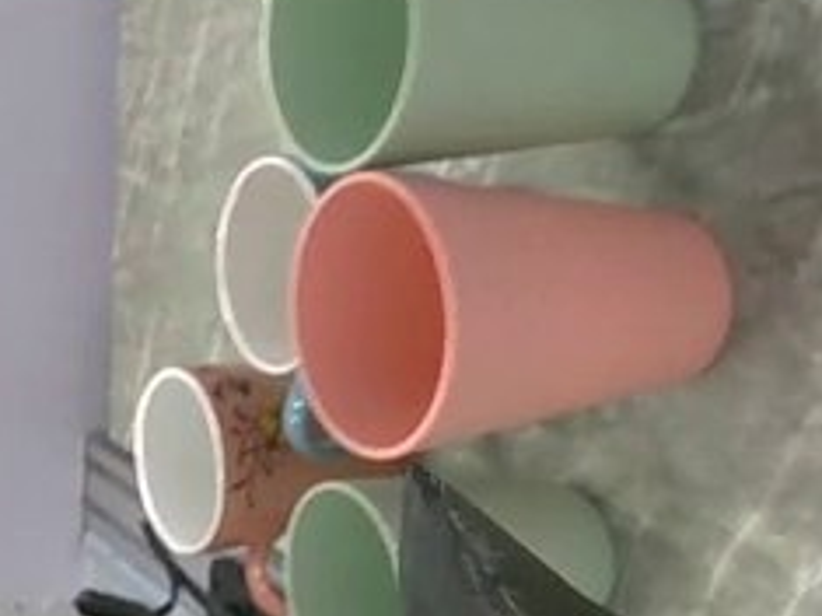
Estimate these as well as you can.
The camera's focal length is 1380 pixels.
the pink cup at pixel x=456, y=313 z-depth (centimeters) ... 38.3
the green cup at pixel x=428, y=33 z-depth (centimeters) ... 39.0
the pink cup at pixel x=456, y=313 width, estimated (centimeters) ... 7.3
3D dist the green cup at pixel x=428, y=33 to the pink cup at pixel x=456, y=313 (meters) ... 0.080
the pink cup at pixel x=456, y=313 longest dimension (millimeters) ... 139
